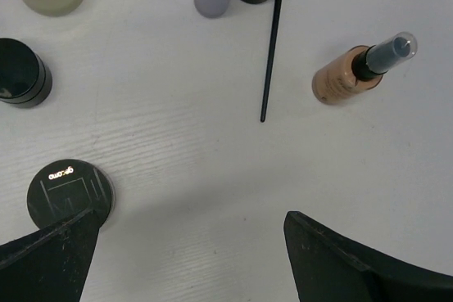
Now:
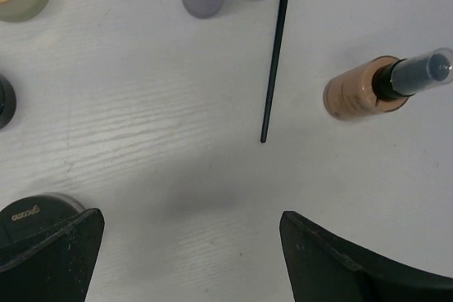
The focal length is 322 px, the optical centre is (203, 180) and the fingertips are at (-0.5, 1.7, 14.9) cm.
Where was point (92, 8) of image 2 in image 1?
[119, 7]
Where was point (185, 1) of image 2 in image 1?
[197, 2]
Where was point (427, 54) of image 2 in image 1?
[391, 38]
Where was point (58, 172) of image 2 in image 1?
[86, 143]
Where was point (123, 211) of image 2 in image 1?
[137, 186]
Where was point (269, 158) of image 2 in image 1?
[268, 136]
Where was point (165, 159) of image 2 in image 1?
[179, 134]
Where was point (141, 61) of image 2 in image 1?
[159, 52]
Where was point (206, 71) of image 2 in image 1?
[213, 61]
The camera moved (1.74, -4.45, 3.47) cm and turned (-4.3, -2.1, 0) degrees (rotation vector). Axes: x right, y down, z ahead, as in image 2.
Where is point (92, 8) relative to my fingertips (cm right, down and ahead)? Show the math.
Same point in image 1: (119, 7)
Lens distortion: small
Without the rotation = (119, 7) rotated by (4.3, 2.1, 0) degrees = (128, -24)
Disparity in x = 128 − 92 = 36 px
Pixels from centre = 128 − 203 = -75 px
Depth = (focal length × move right − pixels from centre × move ahead) / disparity = (322 × 1.74 − (-75) × 3.47) / 36 = (560.28 − (-260.25)) / 36 = 820.53 / 36 = 22.8 cm
Right of the camera ≈ -8.0 cm
Down from the camera ≈ -12.4 cm
From the fingertips = (right, down, depth) − fingertips = (-8.0, -12.4, 22.8) − (-0.5, 1.7, 14.9) = (-7.5, -14.1, 7.9) cm
Between the fingers? no
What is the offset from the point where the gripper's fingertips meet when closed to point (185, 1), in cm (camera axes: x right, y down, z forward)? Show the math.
Same point in image 1: (197, 2)
Lens distortion: small
Without the rotation = (197, 2) rotated by (4.3, 2.1, 0) degrees = (209, -31)
Disparity in y = -31 − 1 = -32 px
Pixels from centre = -31 − 180 = -211 px
Depth = (focal length × move down − pixels from centre × move ahead) / disparity = (322 × (-4.45) − (-211) × 3.47) / (-32) = (-1432.9 − (-732.17)) / (-32) = -700.73 / (-32) = 21.9 cm
Right of the camera ≈ -1.2 cm
Down from the camera ≈ -12.4 cm
From the fingertips = (right, down, depth) − fingertips = (-1.2, -12.4, 21.9) − (-0.5, 1.7, 14.9) = (-0.7, -14.1, 7.0) cm
Between the fingers? no
